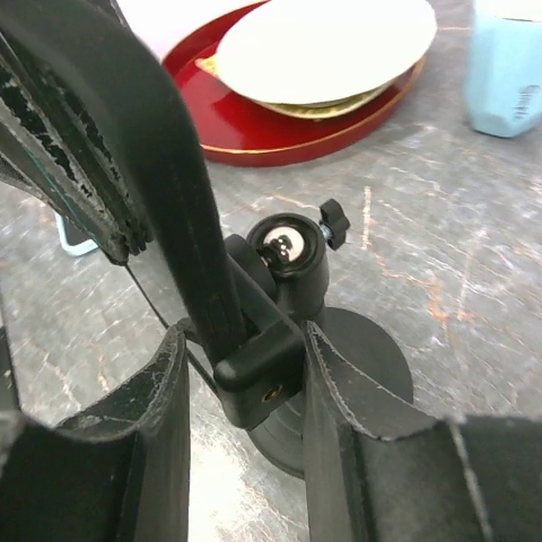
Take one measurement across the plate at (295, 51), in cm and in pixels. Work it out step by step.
True span ≈ 20.3 cm
Opposite edges: (216, 51), (425, 51)
Span in the image = 425 - 216 = 209 px
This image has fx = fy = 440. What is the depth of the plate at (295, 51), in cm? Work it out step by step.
Depth = focal length · true span / span in the image = 440 · 20.3 / 209 = 42.7 cm
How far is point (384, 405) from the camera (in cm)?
8.0
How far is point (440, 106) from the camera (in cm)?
42.9
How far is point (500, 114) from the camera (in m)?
0.364
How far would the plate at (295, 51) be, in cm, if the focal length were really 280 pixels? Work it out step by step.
Depth = focal length · true span / span in the image = 280 · 20.3 / 209 = 27.2 cm
